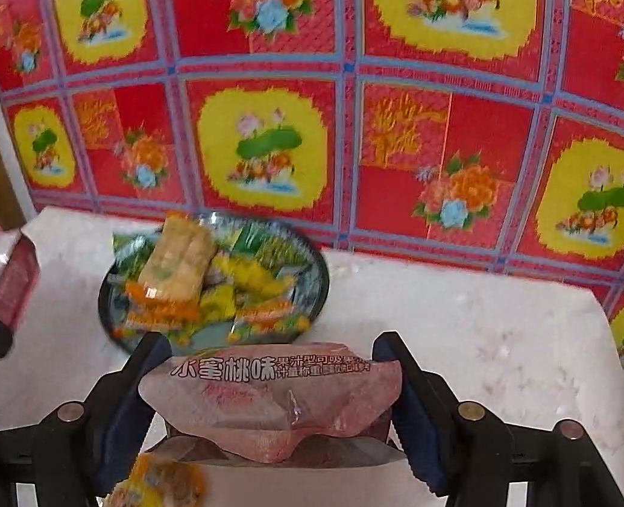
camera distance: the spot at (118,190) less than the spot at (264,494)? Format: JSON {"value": false}
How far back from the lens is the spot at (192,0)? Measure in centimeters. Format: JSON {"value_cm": 22.3}
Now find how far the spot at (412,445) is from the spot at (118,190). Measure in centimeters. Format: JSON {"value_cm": 38.6}
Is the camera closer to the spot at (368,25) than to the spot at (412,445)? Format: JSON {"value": false}
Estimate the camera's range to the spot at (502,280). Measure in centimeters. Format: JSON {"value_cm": 28.6}
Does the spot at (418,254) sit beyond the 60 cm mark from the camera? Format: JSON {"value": false}
